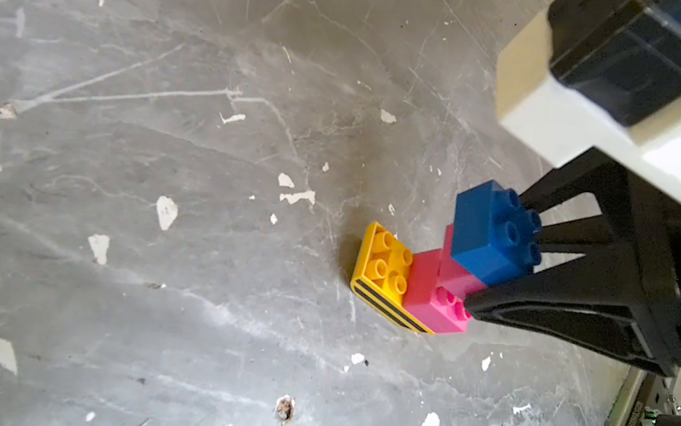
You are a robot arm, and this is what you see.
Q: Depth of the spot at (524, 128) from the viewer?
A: Approximately 12.0 centimetres
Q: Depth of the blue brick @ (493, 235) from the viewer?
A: Approximately 18.8 centimetres
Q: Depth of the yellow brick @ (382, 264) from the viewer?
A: Approximately 23.8 centimetres
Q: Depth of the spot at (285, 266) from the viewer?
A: Approximately 22.1 centimetres
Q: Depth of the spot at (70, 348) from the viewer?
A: Approximately 15.2 centimetres
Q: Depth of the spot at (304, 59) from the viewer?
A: Approximately 26.1 centimetres
